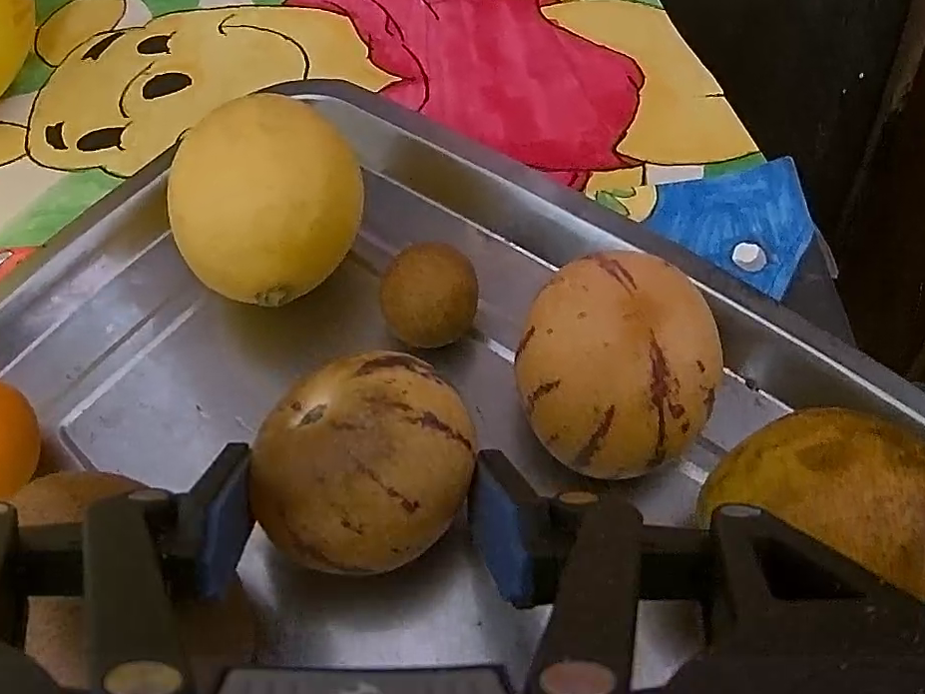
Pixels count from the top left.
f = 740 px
### Suppose the photo is turned upside down. Does the mango end up nearer the top than the yellow lemon?
A: yes
B: no
A: yes

### To place a cup beside the small brown fruit at pixel <430, 294> on the side away from the yellow lemon, should it go right or left of the small brown fruit at pixel <430, 294> in the image?
A: left
B: right
B: right

### Is `depth(the small brown fruit at pixel <430, 294>) - depth(the striped tan melon)` positive or negative?
A: negative
B: positive
B: positive

### A person faces the camera. To push the small brown fruit at pixel <430, 294> toward the yellow lemon, which way should they slide it, their right or left?
A: left
B: right
B: right

### If you stood in front of the camera, facing it, which way, right or left, would you turn your head to look straight at the steel tray at pixel <116, 334>?
A: right
B: left
A: right

